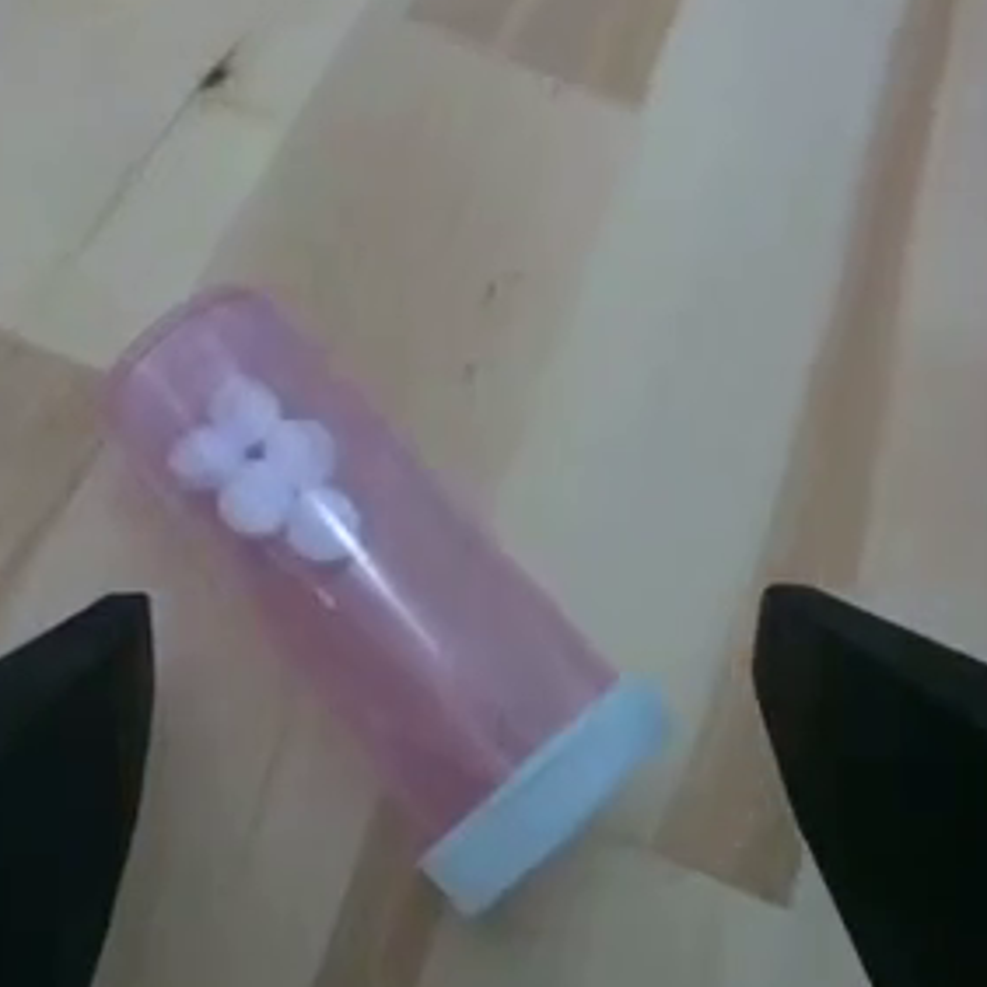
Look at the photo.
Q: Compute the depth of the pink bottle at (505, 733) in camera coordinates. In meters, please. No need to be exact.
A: 0.11 m
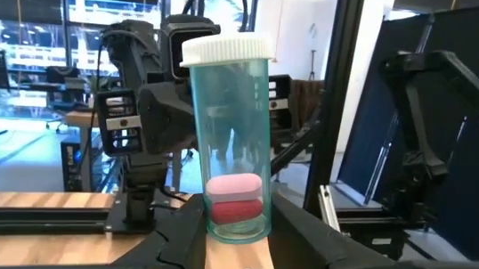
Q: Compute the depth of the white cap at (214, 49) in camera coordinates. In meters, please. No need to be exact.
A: 0.09 m
